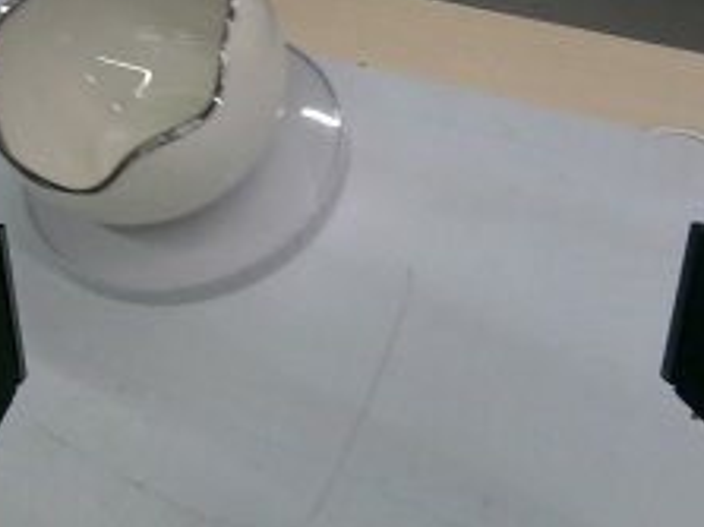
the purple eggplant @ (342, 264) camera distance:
Not in frame
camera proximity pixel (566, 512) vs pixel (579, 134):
Pixel (566, 512)
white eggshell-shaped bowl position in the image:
(127, 83)
